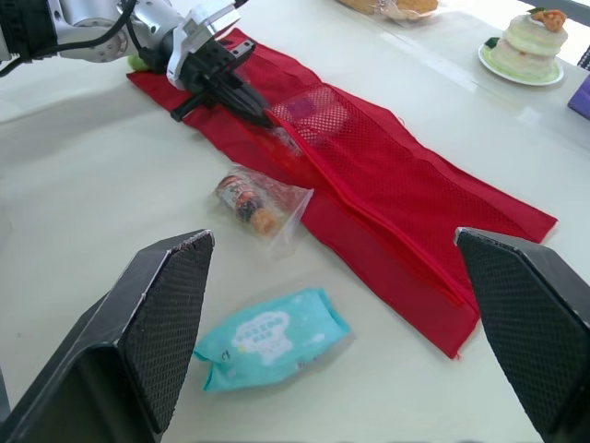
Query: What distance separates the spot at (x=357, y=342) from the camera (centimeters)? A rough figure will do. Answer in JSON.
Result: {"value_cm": 26}
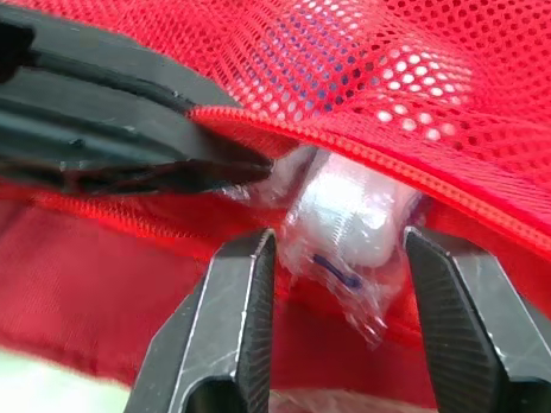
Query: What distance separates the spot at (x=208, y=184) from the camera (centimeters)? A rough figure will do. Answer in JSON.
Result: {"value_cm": 10}
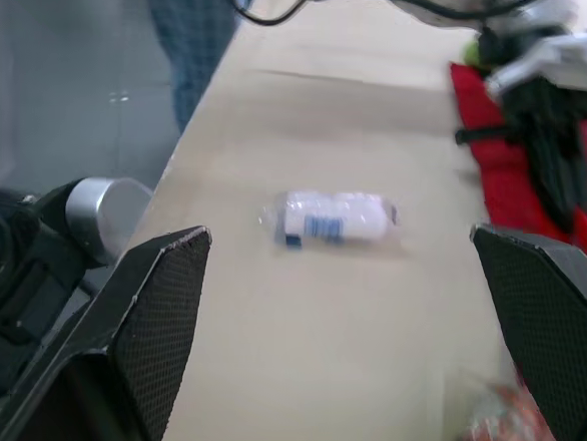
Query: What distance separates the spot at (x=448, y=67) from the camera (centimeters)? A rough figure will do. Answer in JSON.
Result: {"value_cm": 38}
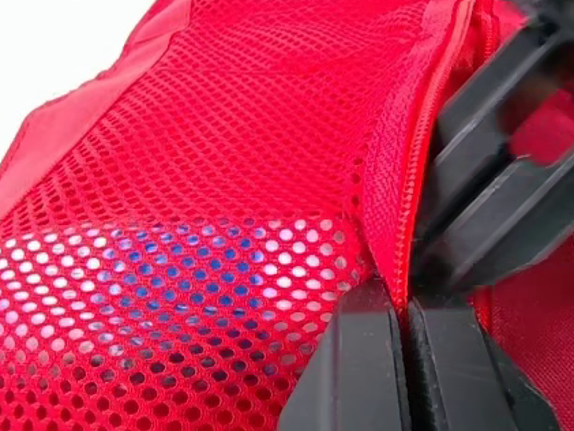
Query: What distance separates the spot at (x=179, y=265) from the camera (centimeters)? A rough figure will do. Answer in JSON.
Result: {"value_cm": 11}
